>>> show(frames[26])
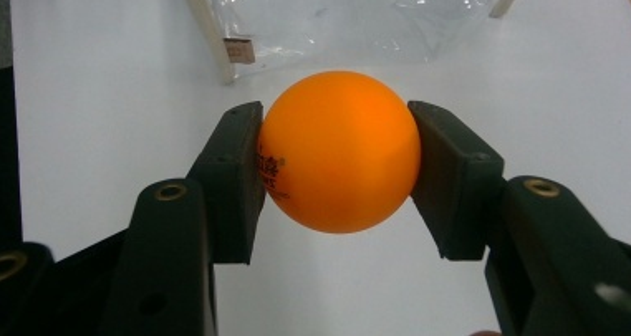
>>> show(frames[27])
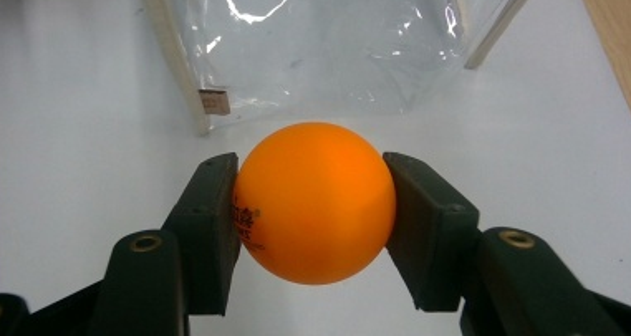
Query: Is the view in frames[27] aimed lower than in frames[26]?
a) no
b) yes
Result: a
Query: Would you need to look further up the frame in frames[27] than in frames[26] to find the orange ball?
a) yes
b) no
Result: b
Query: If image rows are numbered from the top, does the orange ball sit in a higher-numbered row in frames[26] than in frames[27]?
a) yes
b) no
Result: b
